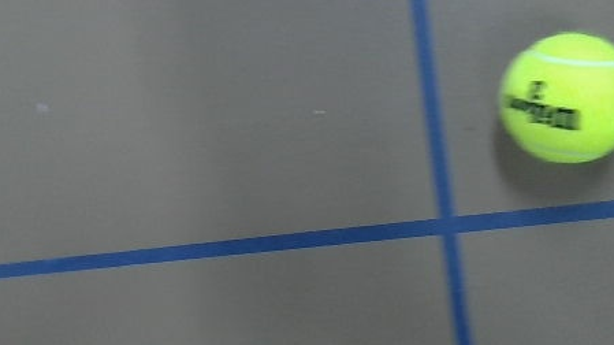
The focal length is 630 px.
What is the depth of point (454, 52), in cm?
38.6
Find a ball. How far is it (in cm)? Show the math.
Position in the image: (572, 96)
Edges: (570, 32), (570, 162)
Size in pixels = 162 - 32 = 130 px
Actual size ≈ 6.7 cm
Depth = focal length · actual size / size in pixels = 630 · 6.7 / 130 = 32.5 cm
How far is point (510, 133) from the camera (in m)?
0.35
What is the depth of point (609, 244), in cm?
36.9
